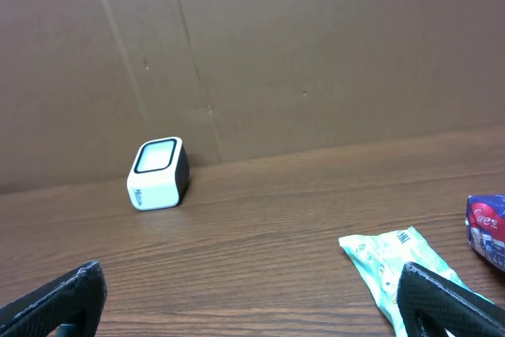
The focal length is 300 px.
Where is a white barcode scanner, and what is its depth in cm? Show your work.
Position in the image: (160, 172)
Edge pixels: (128, 178), (189, 169)
Span in pixels = sqrt((189 - 128)^2 + (178 - 169)^2) = 62 px
Physical span ≈ 11.0 cm
Distance from the camera = focal length * physical span / span in pixels = 300 * 11.0 / 62 = 53.2 cm
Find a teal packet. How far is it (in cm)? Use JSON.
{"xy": [380, 253], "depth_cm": 30.7}
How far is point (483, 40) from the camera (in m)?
0.515
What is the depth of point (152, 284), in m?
0.369
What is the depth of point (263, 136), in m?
0.635
